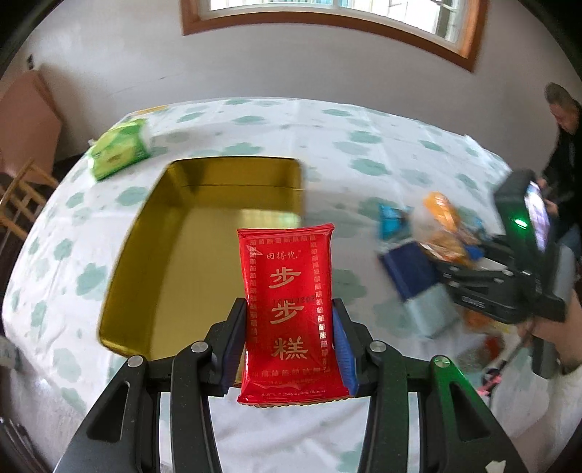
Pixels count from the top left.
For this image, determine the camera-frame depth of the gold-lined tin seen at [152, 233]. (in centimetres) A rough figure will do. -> 24
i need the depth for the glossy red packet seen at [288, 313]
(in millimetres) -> 108
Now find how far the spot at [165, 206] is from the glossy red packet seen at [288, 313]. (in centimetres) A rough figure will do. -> 24
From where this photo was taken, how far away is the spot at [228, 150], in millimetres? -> 346
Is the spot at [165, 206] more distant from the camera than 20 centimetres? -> yep
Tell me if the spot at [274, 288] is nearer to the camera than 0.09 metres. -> nope
